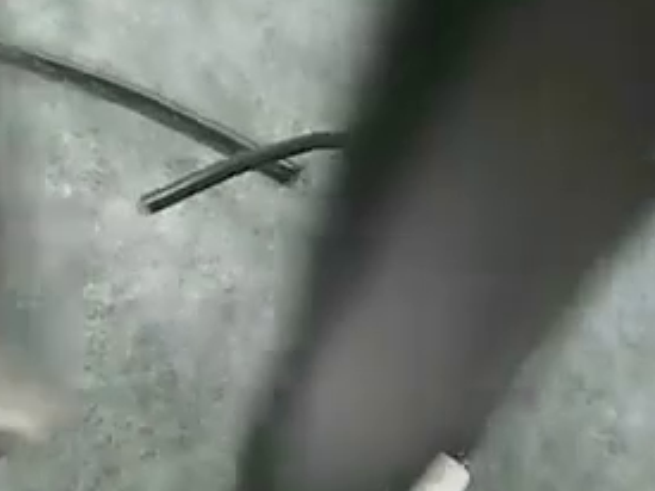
What distance separates the point at (248, 423) from the camera?
A. 0.53 m
B. 0.22 m
C. 0.34 m

B. 0.22 m

Give me the depth of the point at (53, 65).
A. 0.16 m
B. 0.26 m

B. 0.26 m

How far from the point at (198, 392) is the point at (329, 20)?
A. 0.05 m
B. 0.18 m
C. 0.10 m

C. 0.10 m

